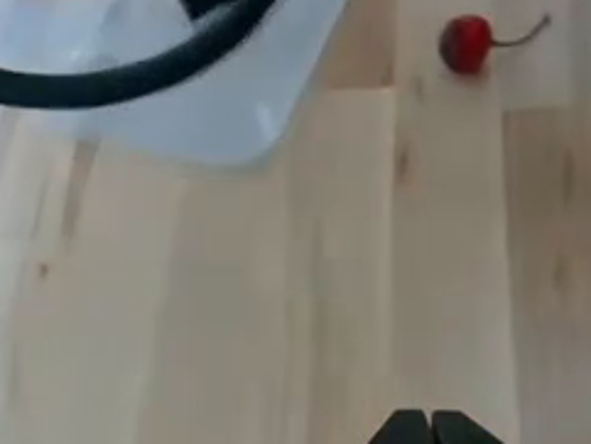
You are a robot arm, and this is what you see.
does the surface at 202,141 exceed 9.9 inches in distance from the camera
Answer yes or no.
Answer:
Yes.
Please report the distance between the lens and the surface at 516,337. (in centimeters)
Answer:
27.2 centimeters.
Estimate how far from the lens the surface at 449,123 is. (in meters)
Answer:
0.331 meters.
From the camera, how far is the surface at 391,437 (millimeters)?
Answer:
93 millimeters.
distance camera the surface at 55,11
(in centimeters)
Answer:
43.0 centimeters.
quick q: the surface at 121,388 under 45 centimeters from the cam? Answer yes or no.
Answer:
Yes.
